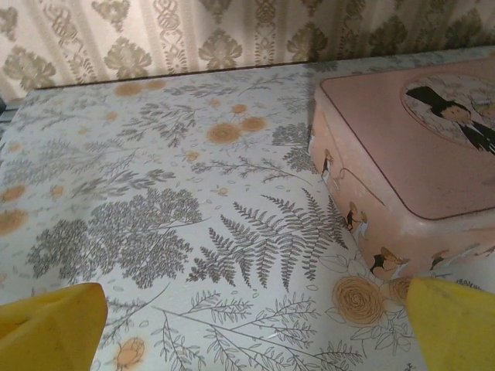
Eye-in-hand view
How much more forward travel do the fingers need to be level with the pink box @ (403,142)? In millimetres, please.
Roughly 155 millimetres.
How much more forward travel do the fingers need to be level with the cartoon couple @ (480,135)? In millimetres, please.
Roughly 163 millimetres.
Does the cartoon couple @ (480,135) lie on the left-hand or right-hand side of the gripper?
Right.
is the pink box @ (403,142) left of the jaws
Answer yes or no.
No.
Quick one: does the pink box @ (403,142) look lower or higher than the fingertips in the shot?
Higher.
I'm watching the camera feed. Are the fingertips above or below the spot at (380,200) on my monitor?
Below.
